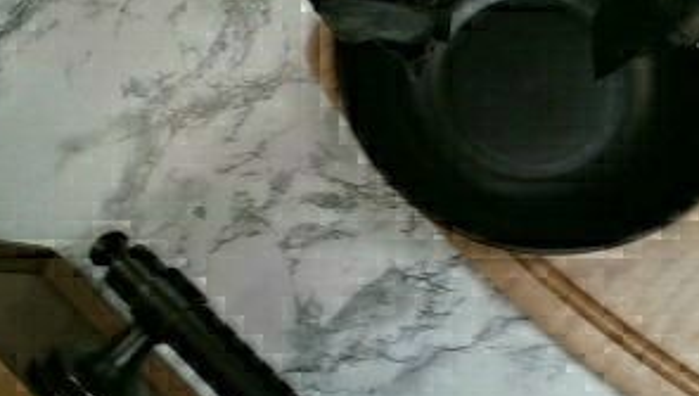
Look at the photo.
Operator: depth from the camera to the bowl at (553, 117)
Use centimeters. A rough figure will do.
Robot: Approx. 34 cm.
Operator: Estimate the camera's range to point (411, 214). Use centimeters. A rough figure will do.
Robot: Approx. 37 cm.
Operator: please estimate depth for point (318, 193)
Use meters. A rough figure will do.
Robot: Approx. 0.38 m.
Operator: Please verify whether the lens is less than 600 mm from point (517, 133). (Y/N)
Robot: Y.
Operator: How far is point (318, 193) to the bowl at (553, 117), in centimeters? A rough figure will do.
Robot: Approx. 12 cm.
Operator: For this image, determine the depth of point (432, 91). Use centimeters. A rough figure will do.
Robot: Approx. 35 cm.
